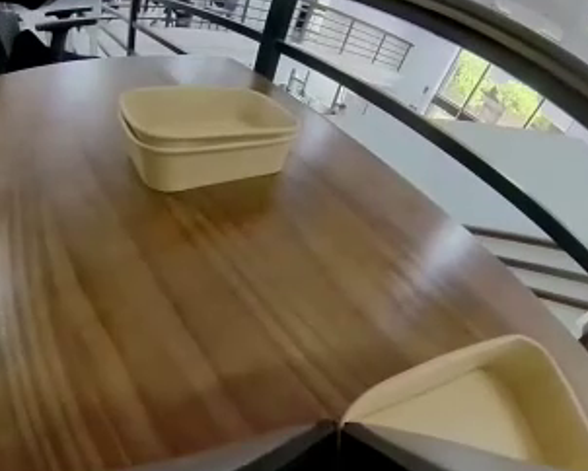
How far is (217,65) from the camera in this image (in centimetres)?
62.1

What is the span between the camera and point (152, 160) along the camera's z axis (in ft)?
0.813

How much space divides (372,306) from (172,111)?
0.302 metres

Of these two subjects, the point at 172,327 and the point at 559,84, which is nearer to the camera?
the point at 172,327

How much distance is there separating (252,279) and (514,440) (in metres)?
0.217

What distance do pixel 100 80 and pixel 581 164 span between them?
217.4 cm

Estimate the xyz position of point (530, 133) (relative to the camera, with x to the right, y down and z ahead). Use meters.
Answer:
(1.442, -0.704, 1.467)

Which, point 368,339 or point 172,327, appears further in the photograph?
point 368,339

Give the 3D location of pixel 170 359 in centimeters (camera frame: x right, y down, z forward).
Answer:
(-7.6, 7.2, 16.3)

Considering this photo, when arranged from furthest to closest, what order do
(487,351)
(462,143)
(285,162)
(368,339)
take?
(462,143)
(285,162)
(368,339)
(487,351)

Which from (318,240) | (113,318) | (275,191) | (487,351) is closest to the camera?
(487,351)

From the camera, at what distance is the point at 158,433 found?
13.1 centimetres

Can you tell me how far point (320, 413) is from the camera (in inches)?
6.16

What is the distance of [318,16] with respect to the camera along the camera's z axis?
5.025 metres

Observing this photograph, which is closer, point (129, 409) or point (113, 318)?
point (129, 409)

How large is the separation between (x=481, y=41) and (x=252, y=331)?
0.536m

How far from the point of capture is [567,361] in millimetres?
235

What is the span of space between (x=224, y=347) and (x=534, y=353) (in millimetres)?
198

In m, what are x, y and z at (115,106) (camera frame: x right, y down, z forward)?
(-0.247, -0.182, 0.376)

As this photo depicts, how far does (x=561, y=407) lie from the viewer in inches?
4.52

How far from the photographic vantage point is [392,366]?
0.626ft

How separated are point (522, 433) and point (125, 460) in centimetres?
23.6

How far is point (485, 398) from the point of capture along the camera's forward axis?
14.0 centimetres
